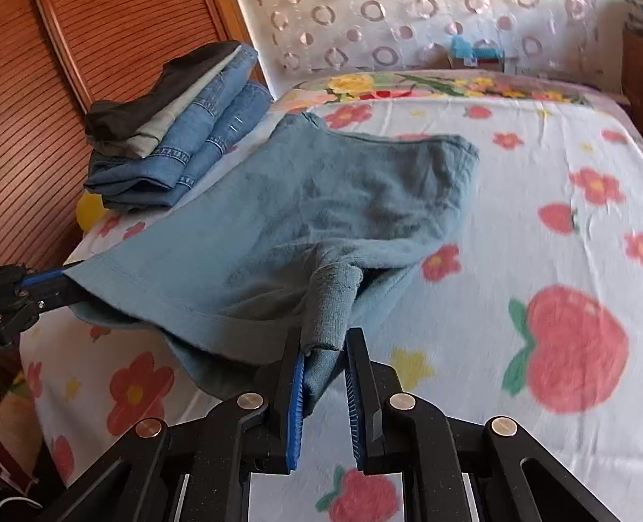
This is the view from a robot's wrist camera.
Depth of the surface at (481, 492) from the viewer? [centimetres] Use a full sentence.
The surface at (481, 492) sits 6.8 centimetres from the camera.

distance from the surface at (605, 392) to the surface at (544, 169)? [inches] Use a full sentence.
distance from the surface at (605, 392) to the surface at (544, 169) is roughly 8.3 inches

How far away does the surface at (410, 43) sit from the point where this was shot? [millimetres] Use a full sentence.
In this image, the depth of the surface at (410, 43) is roughly 2015 millimetres.

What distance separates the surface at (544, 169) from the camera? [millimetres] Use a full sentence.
The distance between the lens and the surface at (544, 169) is 270 millimetres.

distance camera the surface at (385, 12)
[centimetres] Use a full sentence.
The surface at (385, 12) has a depth from the camera of 189.0 centimetres.

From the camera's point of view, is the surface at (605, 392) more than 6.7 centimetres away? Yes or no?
Yes

